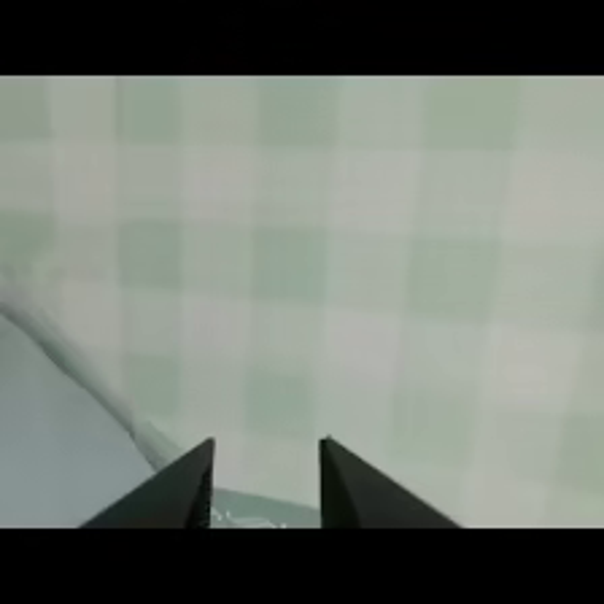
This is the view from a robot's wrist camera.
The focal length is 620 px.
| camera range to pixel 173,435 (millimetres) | 372 |
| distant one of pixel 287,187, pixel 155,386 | pixel 155,386 |
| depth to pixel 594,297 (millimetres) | 275 |
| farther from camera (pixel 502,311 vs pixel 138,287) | pixel 138,287 |
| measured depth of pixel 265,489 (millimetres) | 362 |
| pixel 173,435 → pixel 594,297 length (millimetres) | 235 |
